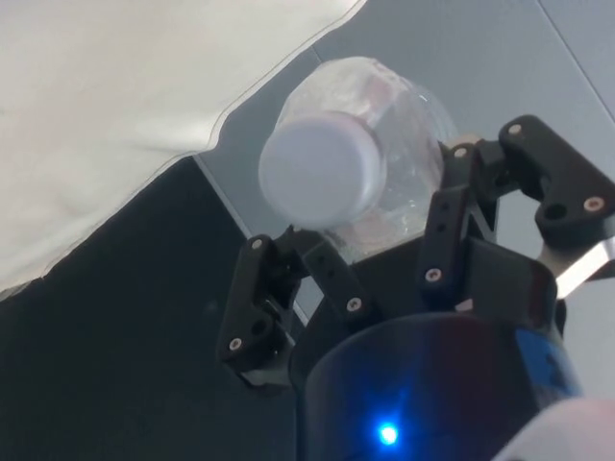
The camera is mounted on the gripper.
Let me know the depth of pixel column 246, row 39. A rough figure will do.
48 centimetres

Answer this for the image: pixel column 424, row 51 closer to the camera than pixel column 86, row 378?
no

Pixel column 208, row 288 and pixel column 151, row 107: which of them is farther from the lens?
pixel column 208, row 288

